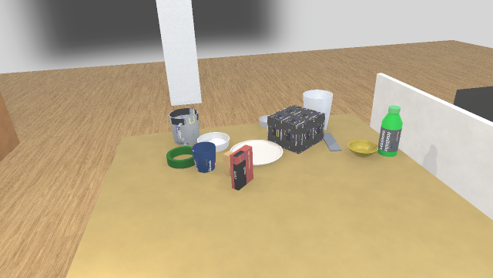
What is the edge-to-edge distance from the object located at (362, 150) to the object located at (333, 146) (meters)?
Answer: 0.022 m
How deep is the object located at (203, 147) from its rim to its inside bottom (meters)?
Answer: 0.064 m
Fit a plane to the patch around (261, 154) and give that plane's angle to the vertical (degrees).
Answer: 90°
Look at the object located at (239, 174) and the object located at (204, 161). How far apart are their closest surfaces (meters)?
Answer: 0.092 m
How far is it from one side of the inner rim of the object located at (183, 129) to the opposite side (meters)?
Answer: 0.087 m
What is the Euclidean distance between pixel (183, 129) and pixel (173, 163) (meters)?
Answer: 0.145 m
